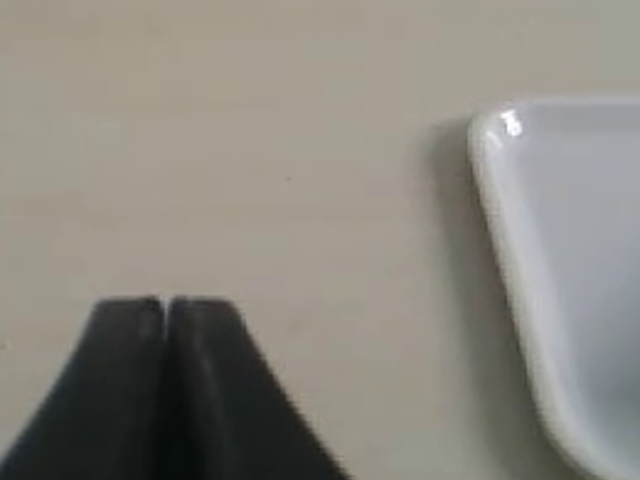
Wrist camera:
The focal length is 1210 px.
How far is the spot at pixel (537, 8) from where the picture was taken?
A) 27.2 cm
B) 57.9 cm
B
Give me the depth of the tray @ (611, 269).
A) 143.3 cm
B) 78.9 cm
C) 23.9 cm
D) 43.4 cm
D
I'd like the distance from the camera to the spot at pixel (636, 471).
A) 36.9 cm
B) 59.4 cm
C) 153.3 cm
D) 95.4 cm
A
Give the 3D distance separating the tray @ (611, 269) and the spot at pixel (537, 8).
A) 18.7 cm
B) 29.1 cm
C) 12.0 cm
A
Nearer to camera: the spot at pixel (286, 208), or the spot at pixel (441, 451)?
A) the spot at pixel (286, 208)
B) the spot at pixel (441, 451)
B
Camera-to-spot at pixel (409, 237) range?
A) 74.5 cm
B) 207.1 cm
C) 124.2 cm
D) 44.7 cm
D
Looking at this photo, what's the depth of the spot at pixel (193, 55)?
A) 54.4 cm
B) 108.2 cm
A
Q: distance between the spot at pixel (286, 208) and the spot at pixel (358, 188)?
A) 3.0 cm
B) 10.4 cm
C) 5.6 cm
D) 1.6 cm
A
